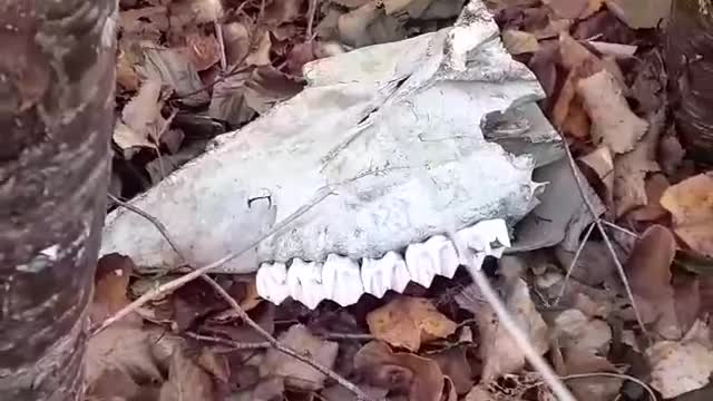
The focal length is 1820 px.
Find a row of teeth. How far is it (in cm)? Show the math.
Pixel: (383, 269)
Edge pixels: (259, 293), (508, 242)
Size in the image = √((508 - 259)² + (293 - 242)²) = 254 px
Physical size ≈ 13.0 cm
Distance from the camera = focal length × physical size / size in the image = 1820 × 13.0 / 254 = 93.1 cm
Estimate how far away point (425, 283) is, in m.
0.925
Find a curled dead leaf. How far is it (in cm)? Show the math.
Pixel: (409, 322)
Edge pixels: (367, 321), (456, 325)
Size in the image = √((456 - 367)² + (325 - 321)²) = 89 px
Physical size ≈ 4.5 cm
Distance from the camera = focal length × physical size / size in the image = 1820 × 4.5 / 89 = 92.0 cm
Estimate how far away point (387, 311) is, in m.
0.932
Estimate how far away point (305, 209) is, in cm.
91.9
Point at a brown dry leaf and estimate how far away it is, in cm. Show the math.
Pixel: (654, 280)
Edge pixels: (648, 227), (662, 335)
Size in the image = √((662 - 648)² + (335 - 227)²) = 109 px
Physical size ≈ 5.6 cm
Distance from the camera = focal length × physical size / size in the image = 1820 × 5.6 / 109 = 93.5 cm
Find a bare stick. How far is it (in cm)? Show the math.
Pixel: (206, 267)
Edge pixels: (93, 332), (331, 194)
Size in the image = √((331 - 93)² + (332 - 194)²) = 275 px
Physical size ≈ 13.5 cm
Distance from the camera = focal length × physical size / size in the image = 1820 × 13.5 / 275 = 89.3 cm
